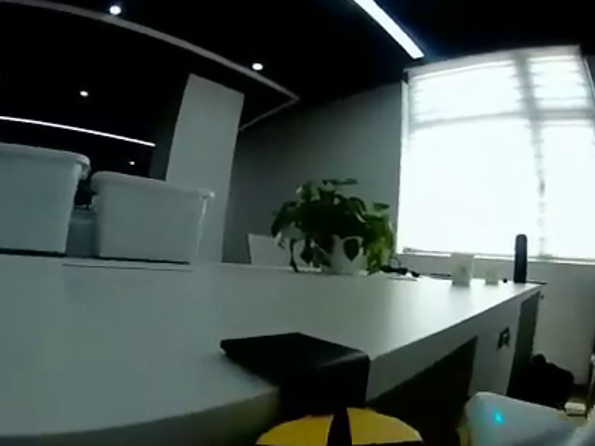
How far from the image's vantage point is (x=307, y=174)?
3.48 metres

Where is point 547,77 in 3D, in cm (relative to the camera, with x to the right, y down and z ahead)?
(192.8, -125.4, 177.1)

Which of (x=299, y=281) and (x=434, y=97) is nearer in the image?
(x=299, y=281)

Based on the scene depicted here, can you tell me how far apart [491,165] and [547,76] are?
0.98 meters

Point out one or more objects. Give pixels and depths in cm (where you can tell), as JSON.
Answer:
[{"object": "potted plant", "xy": [329, 226], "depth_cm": 101.1}, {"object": "desktop", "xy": [24, 357]}]

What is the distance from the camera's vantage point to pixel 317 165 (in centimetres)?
338.2

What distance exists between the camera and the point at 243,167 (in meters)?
4.44

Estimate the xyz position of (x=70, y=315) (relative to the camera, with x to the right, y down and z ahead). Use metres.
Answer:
(-0.156, 0.055, 0.168)

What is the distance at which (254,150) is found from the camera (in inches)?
170.53

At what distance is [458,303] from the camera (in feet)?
1.22

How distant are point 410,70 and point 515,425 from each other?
3.23m

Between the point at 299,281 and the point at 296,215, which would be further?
the point at 296,215

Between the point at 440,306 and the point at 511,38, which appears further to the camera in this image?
the point at 511,38

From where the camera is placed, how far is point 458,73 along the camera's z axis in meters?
2.39

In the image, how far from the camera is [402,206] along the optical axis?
2.54 metres

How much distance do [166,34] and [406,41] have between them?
7.064 feet

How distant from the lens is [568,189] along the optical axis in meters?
1.60

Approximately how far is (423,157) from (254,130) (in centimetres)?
265.7
